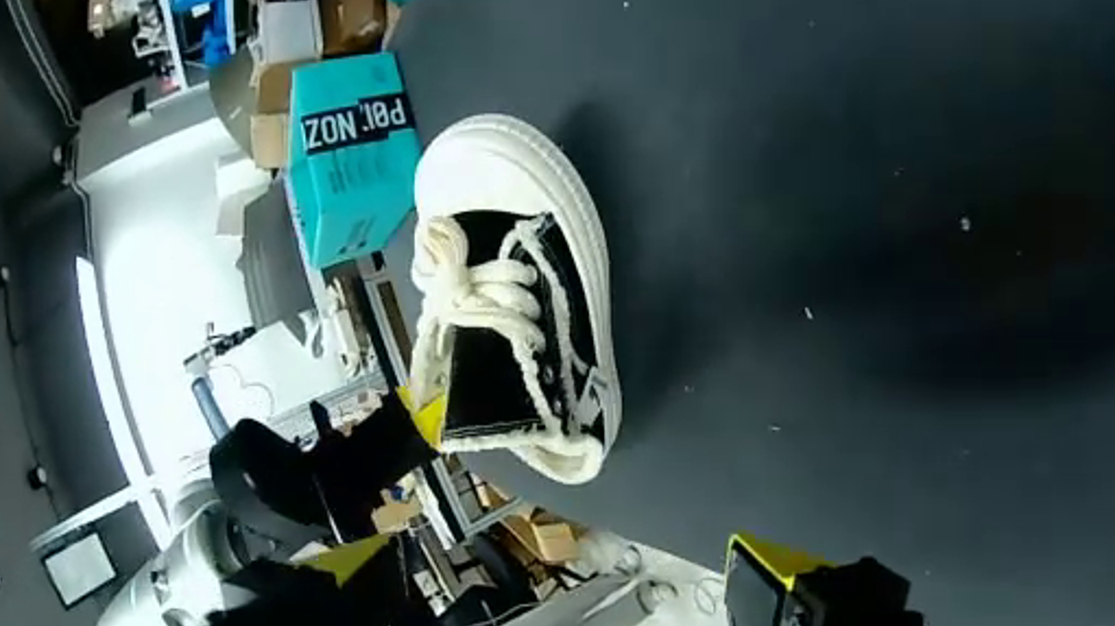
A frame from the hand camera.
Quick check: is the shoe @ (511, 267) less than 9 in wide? yes
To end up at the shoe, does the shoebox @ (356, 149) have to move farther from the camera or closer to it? closer
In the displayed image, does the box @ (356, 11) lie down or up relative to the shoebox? up
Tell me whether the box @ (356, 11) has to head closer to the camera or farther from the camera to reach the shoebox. closer
